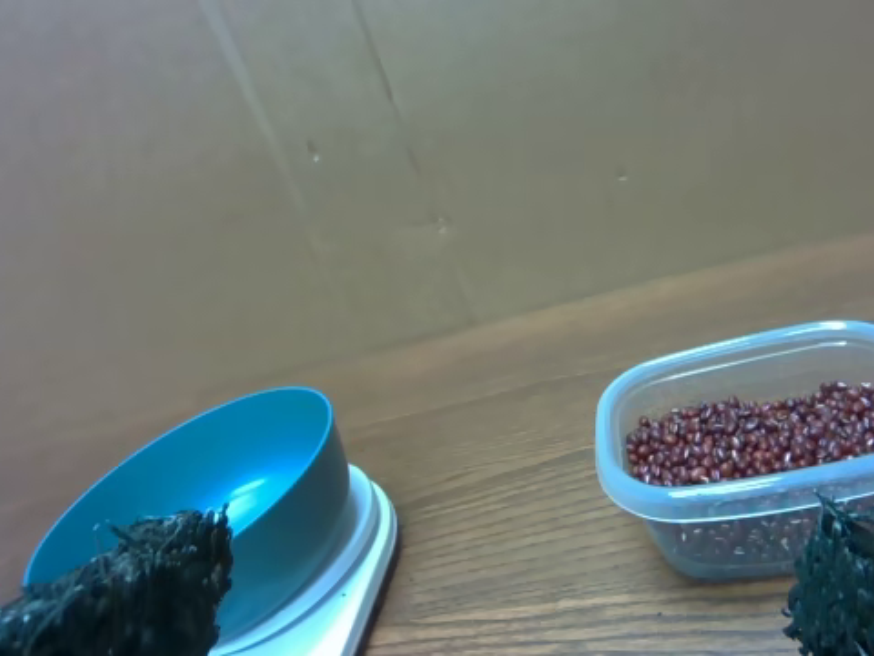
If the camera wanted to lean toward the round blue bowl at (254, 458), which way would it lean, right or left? Left.
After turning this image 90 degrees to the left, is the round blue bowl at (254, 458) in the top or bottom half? Bottom.
